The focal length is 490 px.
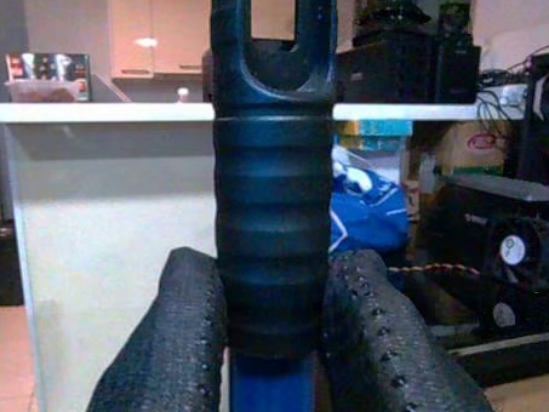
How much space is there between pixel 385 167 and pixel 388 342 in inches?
41.98

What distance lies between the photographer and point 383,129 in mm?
1062

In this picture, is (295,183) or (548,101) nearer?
(295,183)

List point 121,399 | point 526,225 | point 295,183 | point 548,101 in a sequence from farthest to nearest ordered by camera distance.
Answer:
point 548,101
point 526,225
point 295,183
point 121,399

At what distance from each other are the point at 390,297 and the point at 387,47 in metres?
1.079

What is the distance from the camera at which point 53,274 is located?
111.0 cm

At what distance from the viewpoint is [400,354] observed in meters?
0.087

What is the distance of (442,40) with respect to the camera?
1093mm

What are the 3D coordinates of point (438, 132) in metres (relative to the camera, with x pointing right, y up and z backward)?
(0.399, 0.180, -1.241)

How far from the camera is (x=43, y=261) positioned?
1.098m

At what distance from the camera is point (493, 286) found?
845 millimetres

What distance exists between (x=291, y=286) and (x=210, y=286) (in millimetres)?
15

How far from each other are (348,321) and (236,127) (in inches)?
1.59

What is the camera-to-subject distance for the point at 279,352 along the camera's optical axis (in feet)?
0.307

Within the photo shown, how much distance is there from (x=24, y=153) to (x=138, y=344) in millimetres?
1120

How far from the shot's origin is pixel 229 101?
93 millimetres

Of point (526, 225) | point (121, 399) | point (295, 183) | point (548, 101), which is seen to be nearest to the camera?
point (121, 399)

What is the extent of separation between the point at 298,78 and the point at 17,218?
1.135 m

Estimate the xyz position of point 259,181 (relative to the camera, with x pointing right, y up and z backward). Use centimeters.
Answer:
(-0.3, 0.4, -8.6)

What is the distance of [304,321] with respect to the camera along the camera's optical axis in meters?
0.090

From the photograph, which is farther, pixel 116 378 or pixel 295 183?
pixel 295 183

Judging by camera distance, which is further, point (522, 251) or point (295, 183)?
point (522, 251)

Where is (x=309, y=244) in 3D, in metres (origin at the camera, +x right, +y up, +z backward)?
(0.006, -0.007, -0.088)
